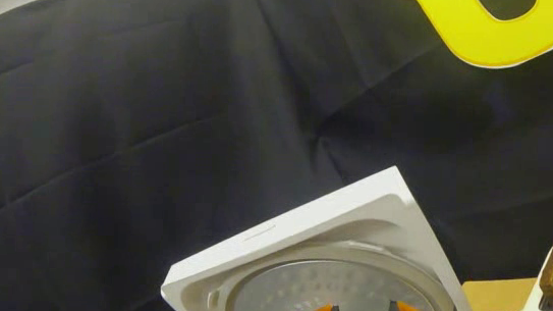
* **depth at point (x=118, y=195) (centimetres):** 86
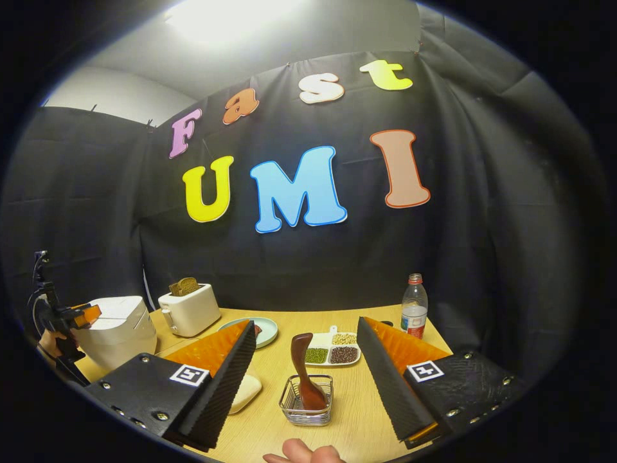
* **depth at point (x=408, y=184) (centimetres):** 59
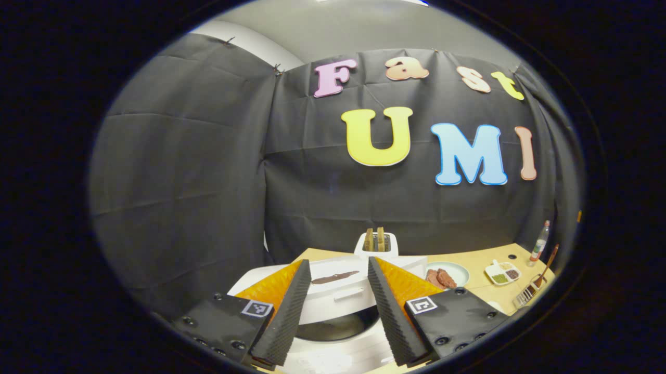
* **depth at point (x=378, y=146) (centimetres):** 74
